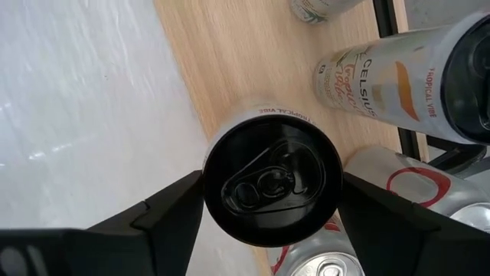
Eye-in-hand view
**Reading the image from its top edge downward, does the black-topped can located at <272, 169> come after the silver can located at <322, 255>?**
no

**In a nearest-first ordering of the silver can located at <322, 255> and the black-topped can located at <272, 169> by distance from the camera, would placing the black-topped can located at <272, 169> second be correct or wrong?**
wrong

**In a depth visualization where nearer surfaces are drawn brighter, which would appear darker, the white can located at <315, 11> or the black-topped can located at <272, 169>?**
the white can

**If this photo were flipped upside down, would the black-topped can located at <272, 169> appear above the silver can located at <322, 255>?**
no

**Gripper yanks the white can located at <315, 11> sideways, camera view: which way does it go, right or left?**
left

